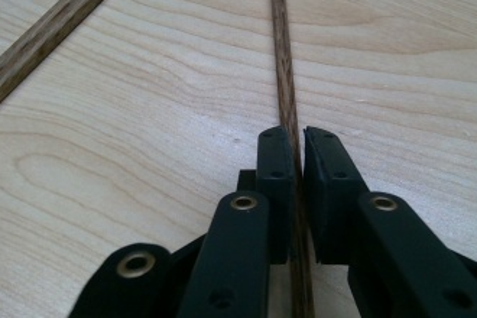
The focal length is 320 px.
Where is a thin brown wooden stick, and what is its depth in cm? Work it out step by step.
Location: (18, 61)
Endpoints: (26, 34), (47, 54)
Size in pixels = √((47 − 26)² + (54 − 34)²) = 29 px
Real size ≈ 1.3 cm
Distance = focal length × real size / size in pixels = 320 × 1.3 / 29 = 14.3 cm
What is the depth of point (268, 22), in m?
0.15
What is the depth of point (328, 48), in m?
0.14
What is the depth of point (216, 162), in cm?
11.6
